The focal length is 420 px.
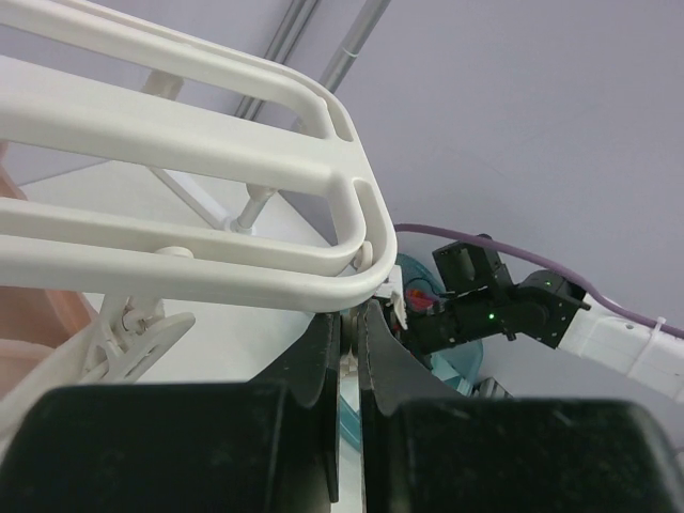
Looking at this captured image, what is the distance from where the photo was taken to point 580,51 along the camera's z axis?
56.9cm

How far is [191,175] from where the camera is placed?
2.315 feet

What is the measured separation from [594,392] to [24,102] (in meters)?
0.907

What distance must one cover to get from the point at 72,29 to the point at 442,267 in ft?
1.346

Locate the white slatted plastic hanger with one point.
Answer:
(171, 128)

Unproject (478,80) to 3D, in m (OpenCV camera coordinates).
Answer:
(0.201, -0.272, 0.638)

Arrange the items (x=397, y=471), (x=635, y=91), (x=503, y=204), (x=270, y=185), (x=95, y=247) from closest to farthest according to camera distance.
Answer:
(x=397, y=471), (x=95, y=247), (x=270, y=185), (x=635, y=91), (x=503, y=204)

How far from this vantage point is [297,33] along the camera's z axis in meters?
0.711

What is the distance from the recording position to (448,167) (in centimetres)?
71.2

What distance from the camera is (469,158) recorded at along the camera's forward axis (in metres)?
0.691

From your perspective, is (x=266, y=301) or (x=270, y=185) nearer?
(x=266, y=301)

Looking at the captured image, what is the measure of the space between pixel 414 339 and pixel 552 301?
6.35 inches

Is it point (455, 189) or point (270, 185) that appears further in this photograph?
point (455, 189)

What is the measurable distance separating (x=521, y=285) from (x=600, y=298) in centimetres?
7.9

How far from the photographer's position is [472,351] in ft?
2.437

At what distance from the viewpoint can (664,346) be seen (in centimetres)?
39.2

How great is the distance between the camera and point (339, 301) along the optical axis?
0.413 ft

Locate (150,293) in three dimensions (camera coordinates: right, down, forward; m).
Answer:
(-0.052, 0.010, 0.109)
